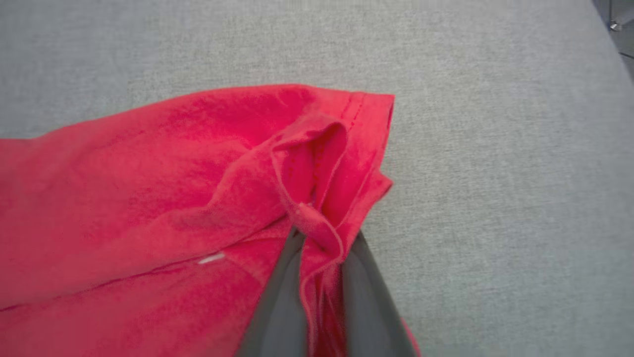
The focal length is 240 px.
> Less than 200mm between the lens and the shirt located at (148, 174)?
yes
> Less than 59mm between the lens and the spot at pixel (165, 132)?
no
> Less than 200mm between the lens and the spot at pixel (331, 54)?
yes
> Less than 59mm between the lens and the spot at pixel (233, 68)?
no
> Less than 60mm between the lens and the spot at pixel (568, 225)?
no
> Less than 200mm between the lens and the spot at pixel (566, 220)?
yes
